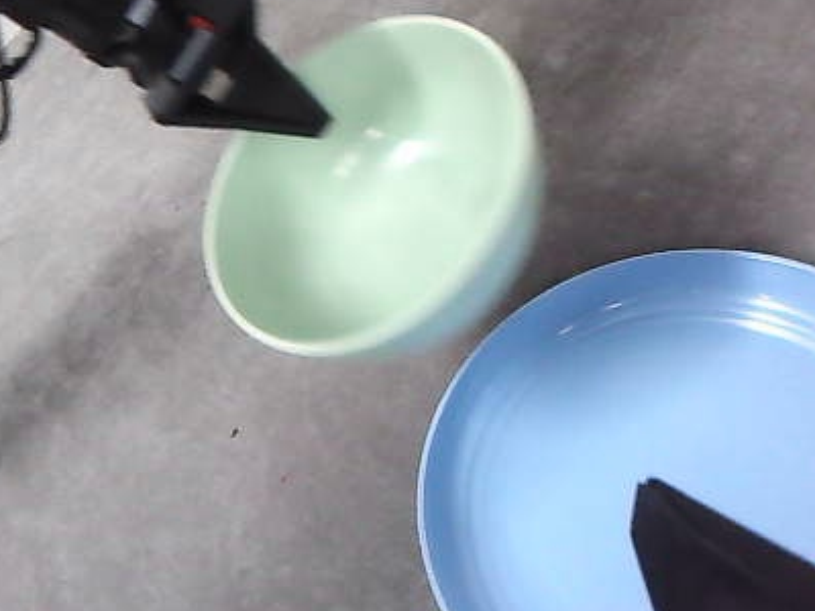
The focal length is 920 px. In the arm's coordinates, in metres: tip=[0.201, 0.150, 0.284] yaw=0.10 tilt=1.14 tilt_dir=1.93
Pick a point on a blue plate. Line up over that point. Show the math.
Blue plate: at (748, 379)
Spot straight below the gripper: below the image
Gap right in the image: about 0.066 m
Gap up in the image: about 0.153 m
Image right, in the arm's axes = (cos(yaw), sin(yaw)) = (cos(0.10), sin(0.10)) = (0.995, 0.100)
Image up, in the arm's axes = (-sin(yaw), cos(yaw)) = (-0.100, 0.995)
Move = gap right * image right + gap up * image up = 0.066 * (0.995, 0.100) + 0.153 * (-0.100, 0.995) = (0.050, 0.159) m
Target = tip + move = (0.201, 0.150) + (0.050, 0.159) = (0.251, 0.309) m
Length of the move = sqrt(0.050^2 + 0.159^2) = 0.167 m
Lined up before the move (within 0.02 m)? 0.167 >= 0.02, so no
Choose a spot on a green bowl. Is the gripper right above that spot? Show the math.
Green bowl: at (371, 237)
Spot straight below the gripper: below the image
Gap right in the image: about -0.060 m
Gap up in the image: about 0.226 m
Image right, in the arm's axes = (cos(yaw), sin(yaw)) = (cos(0.10), sin(0.10)) = (0.995, 0.100)
Image up, in the arm's axes = (-sin(yaw), cos(yaw)) = (-0.100, 0.995)
Move = gap right * image right + gap up * image up = -0.060 * (0.995, 0.100) + 0.226 * (-0.100, 0.995) = (-0.082, 0.219) m
Target = tip + move = (0.201, 0.150) + (-0.082, 0.219) = (0.119, 0.369) m
Length of the move = sqrt((-0.082)^2 + 0.219^2) = 0.234 m
Lined up (within 0.02 m)? 0.234 >= 0.02, so no
